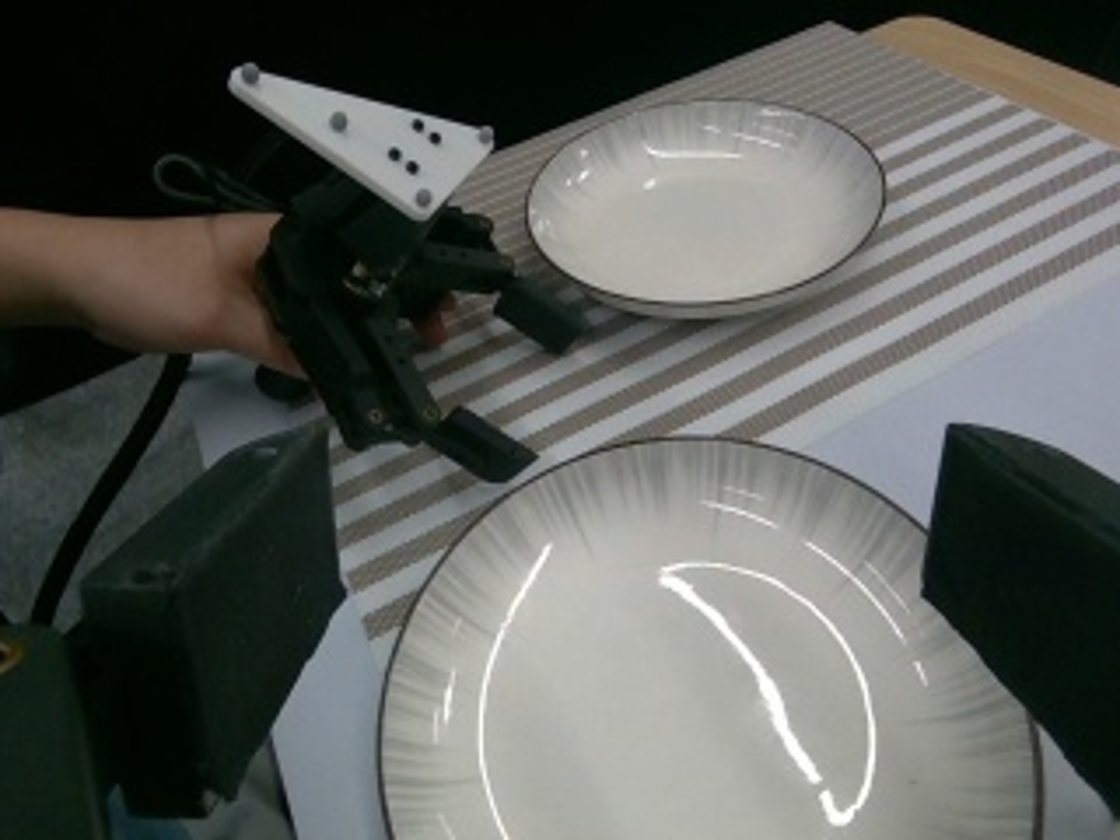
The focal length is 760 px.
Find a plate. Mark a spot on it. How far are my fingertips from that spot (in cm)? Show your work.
Where the fingertips would meet: at (628, 464), depth ≈ 11.2 cm
Plate: at (708, 201), depth ≈ 42.6 cm
Forward = object depth − fingertip depth = 42.6 − 11.2 = 31.4 cm
Right of the fingertips ≈ 7.0 cm
Down from the fingertips ≈ -12.9 cm
Distance = √(forward² + right² + down²) = √(31.4² + 7.0² + (-12.9)²) = 34.7 cm
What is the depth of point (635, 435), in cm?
32.9
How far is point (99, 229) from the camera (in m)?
0.304
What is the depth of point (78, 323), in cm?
31.4
